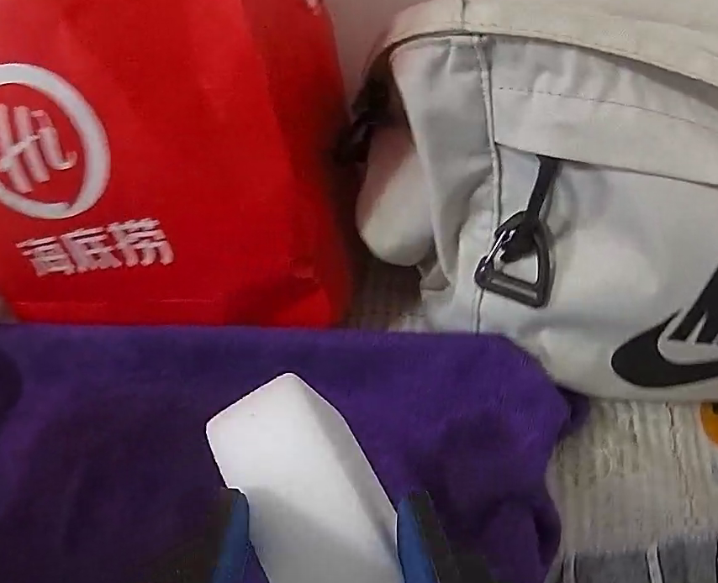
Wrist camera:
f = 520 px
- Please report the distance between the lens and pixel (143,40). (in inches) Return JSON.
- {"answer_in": 6.3}
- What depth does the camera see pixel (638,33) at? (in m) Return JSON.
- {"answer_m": 0.155}
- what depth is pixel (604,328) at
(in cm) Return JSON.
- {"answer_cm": 20.4}
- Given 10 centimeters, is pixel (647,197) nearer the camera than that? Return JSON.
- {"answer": false}
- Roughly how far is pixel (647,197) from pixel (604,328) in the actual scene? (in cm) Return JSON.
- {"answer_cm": 6.0}
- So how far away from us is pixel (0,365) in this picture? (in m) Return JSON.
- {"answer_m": 0.278}
